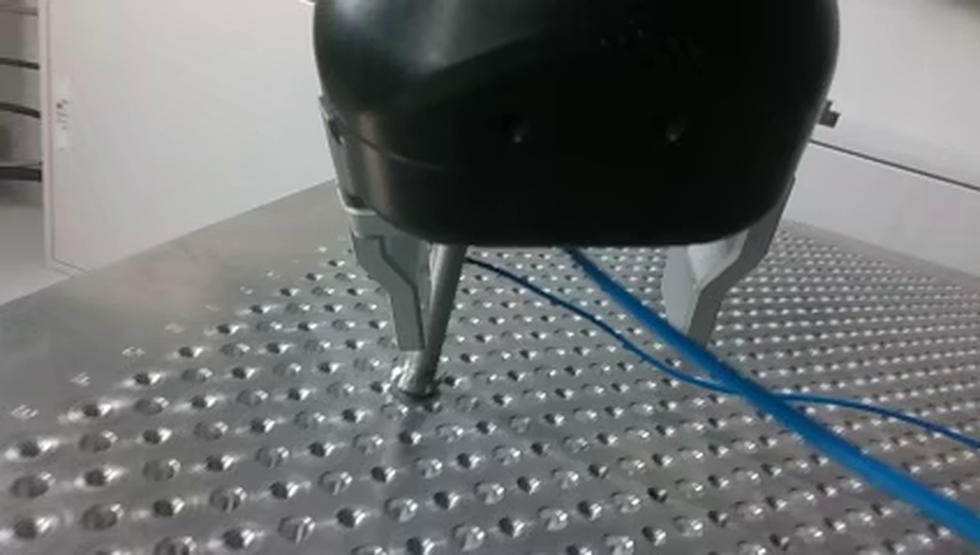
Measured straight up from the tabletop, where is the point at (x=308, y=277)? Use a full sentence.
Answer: The point at (x=308, y=277) is 0.0 inches above the tabletop.
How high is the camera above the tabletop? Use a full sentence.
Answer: The camera is 5.4 inches above the tabletop.
